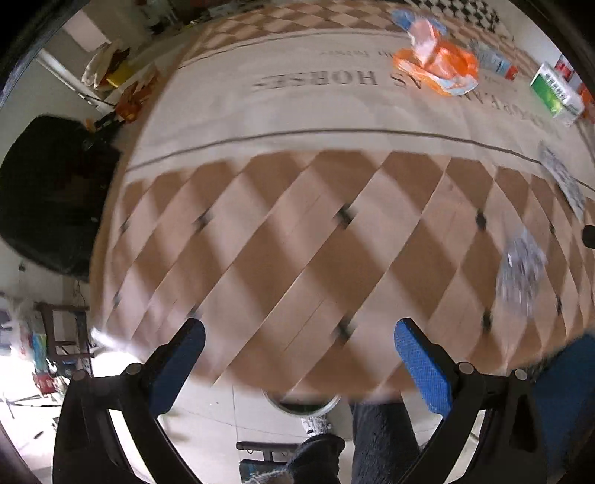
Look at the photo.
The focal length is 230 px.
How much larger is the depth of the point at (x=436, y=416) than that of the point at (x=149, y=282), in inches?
20.4 in
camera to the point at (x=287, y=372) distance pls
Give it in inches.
5.1 in
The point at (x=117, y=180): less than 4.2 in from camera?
no
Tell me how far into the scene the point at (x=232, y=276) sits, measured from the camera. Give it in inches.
5.9 in
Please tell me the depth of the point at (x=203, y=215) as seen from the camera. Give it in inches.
6.4 in
